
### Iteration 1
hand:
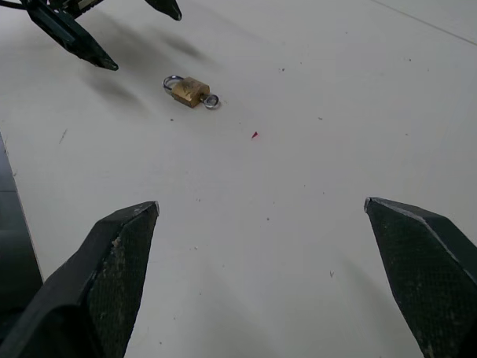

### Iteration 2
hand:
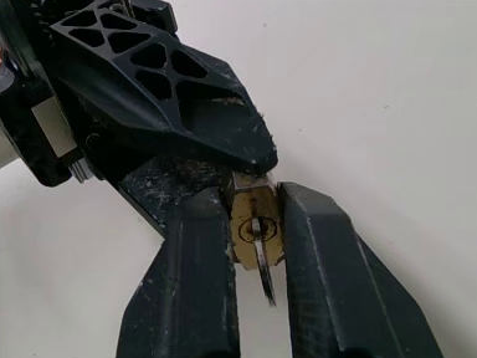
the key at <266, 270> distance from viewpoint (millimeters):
103
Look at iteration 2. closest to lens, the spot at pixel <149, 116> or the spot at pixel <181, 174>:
spot at pixel <149, 116>
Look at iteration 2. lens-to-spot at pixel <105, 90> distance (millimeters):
112
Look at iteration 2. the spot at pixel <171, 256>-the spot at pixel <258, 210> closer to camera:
spot at pixel <171, 256>
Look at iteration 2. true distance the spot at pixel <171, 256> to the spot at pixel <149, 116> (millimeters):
39
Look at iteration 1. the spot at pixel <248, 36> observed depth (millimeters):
309
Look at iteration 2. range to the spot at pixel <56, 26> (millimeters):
125
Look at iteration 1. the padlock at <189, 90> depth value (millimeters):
250
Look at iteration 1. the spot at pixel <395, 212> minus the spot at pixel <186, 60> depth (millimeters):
-204
